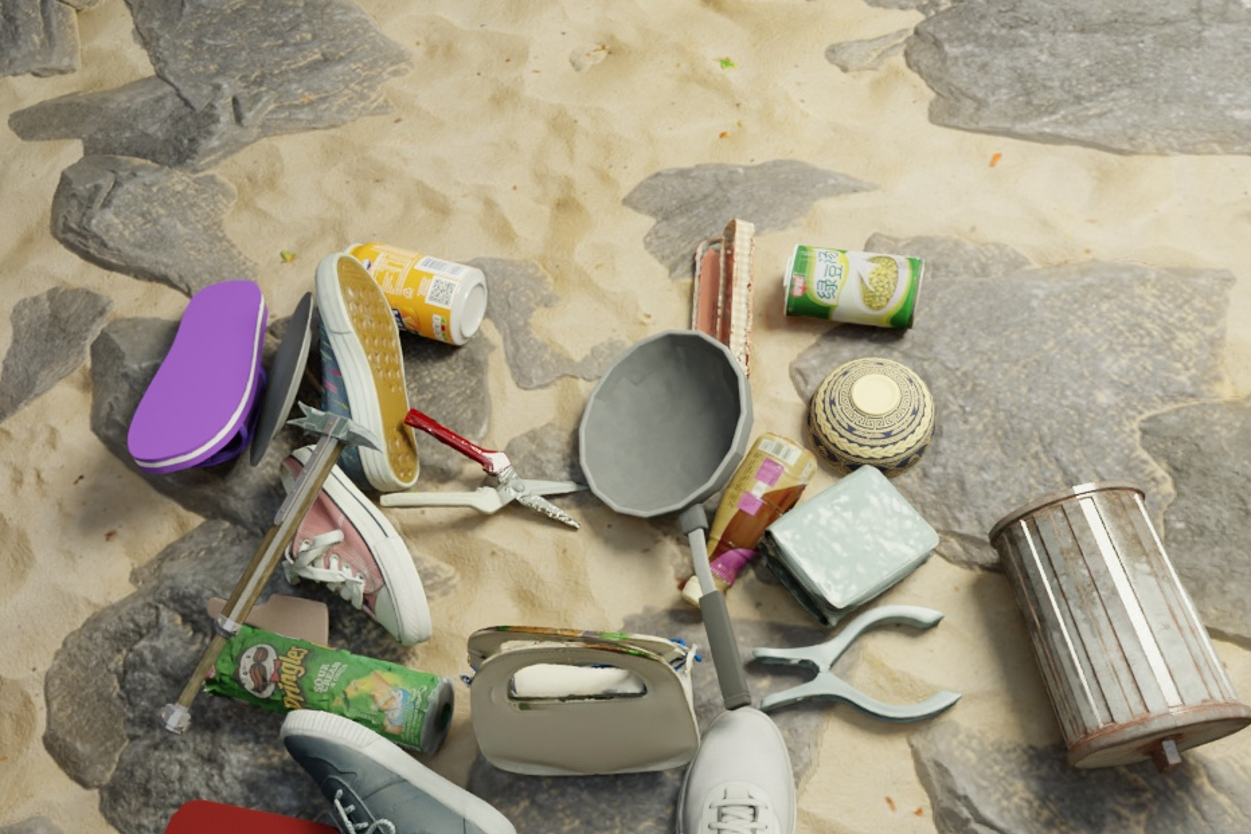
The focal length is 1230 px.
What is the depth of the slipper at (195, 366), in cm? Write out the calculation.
Edge pixels: (254, 281), (159, 473)
Real span parallel to the image plane ≈ 21.8 cm
Span in pixels = sqrt((254 - 159)^2 + (473 - 281)^2) = 214 px
Distance from the camera = focal length * real span / span in pixels = 1230 * 21.8 / 214 = 125.3 cm
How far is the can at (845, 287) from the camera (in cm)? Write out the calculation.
Edge pixels: (785, 279), (918, 294)
Real span parallel to the image plane ≈ 12.6 cm
Span in pixels = sqrt((918 - 785)^2 + (294 - 279)^2) = 134 px
Distance from the camera = focal length * real span / span in pixels = 1230 * 12.6 / 134 = 115.7 cm
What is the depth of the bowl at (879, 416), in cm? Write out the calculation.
Edge pixels: (806, 416), (935, 416)
Real span parallel to the image plane ≈ 11.6 cm
Span in pixels = 935 - 806 = 129 px
Distance from the camera = focal length * real span / span in pixels = 1230 * 11.6 / 129 = 110.6 cm
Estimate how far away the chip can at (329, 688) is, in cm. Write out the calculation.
Edge pixels: (218, 656), (450, 723)
Real span parallel to the image plane ≈ 21.6 cm
Span in pixels = sqrt((450 - 218)^2 + (723 - 656)^2) = 241 px
Distance from the camera = focal length * real span / span in pixels = 1230 * 21.6 / 241 = 110.2 cm
